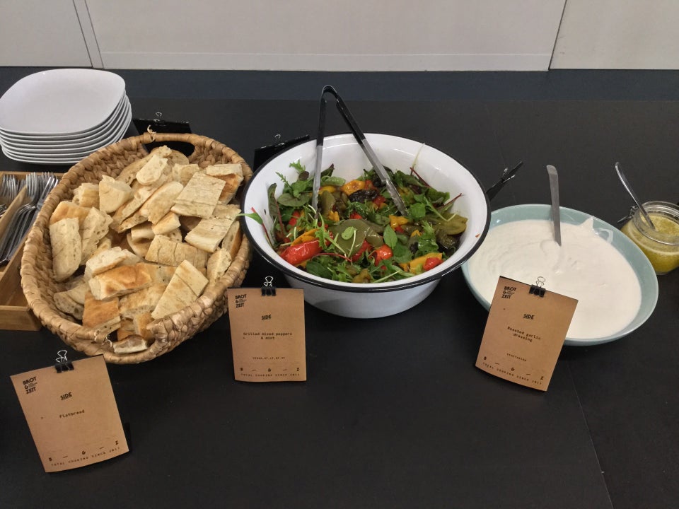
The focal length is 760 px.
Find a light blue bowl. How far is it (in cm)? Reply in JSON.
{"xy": [600, 229], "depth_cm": 115.3}
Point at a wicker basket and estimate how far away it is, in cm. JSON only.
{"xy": [42, 256], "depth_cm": 105.7}
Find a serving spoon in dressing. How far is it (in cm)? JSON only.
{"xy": [554, 202], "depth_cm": 115.5}
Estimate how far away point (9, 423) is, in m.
1.001
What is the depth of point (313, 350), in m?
1.082
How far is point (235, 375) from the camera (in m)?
1.042
